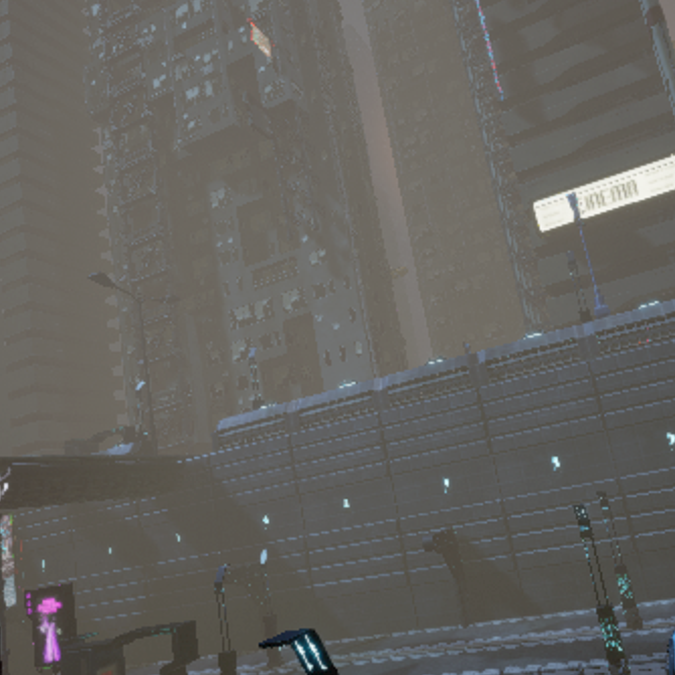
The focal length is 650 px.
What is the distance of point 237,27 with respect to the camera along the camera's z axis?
6598 centimetres

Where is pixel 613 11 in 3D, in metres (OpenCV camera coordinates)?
(20.20, -23.63, 46.02)

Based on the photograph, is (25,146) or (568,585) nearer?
(568,585)

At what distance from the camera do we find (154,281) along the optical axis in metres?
63.6

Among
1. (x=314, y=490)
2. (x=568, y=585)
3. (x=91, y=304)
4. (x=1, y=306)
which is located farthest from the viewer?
(x=91, y=304)

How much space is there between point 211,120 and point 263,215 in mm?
9512

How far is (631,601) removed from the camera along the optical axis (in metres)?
24.9

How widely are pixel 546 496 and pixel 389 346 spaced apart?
2923cm

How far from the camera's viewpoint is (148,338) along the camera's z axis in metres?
62.9

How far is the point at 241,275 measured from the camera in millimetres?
60906

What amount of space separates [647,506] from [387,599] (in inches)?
582

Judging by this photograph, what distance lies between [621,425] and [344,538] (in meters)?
16.5

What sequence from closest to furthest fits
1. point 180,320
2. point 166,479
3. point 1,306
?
point 166,479 → point 180,320 → point 1,306

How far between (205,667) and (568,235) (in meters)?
35.9

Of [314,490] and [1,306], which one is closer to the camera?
[314,490]

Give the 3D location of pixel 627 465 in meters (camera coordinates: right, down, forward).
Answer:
(14.37, 6.38, 30.24)

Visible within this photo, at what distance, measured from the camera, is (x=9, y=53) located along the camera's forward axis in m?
81.4

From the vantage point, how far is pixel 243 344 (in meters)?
59.7

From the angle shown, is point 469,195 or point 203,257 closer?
point 203,257

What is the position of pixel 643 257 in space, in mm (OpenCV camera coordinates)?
(21466, -5508, 43226)

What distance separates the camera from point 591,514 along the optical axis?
3048 cm

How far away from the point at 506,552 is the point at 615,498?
6.22m

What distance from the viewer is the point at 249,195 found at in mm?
61975
